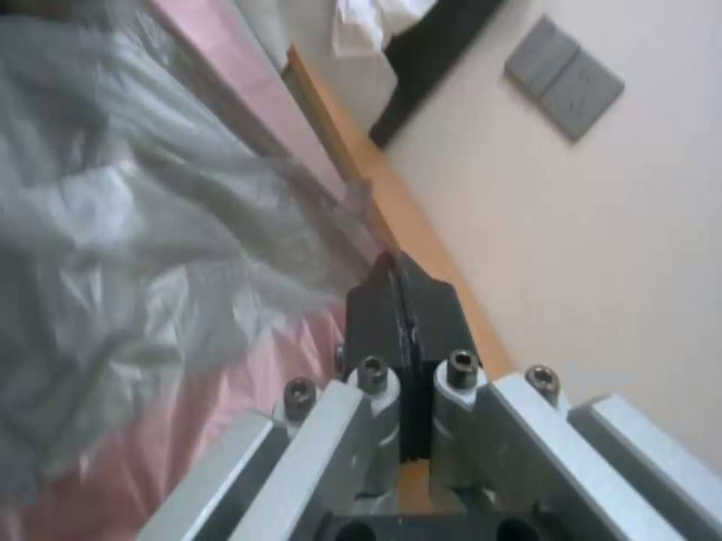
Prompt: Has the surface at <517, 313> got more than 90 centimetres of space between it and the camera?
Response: Nope.

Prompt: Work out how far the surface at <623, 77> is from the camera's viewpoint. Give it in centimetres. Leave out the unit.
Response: 55.7

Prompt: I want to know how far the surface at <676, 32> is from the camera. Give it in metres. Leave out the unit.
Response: 0.533

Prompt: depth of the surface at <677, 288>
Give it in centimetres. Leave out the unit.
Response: 47.6

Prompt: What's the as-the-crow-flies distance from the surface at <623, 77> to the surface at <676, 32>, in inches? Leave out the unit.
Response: 3.0

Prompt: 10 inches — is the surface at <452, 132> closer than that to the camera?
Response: Nope.

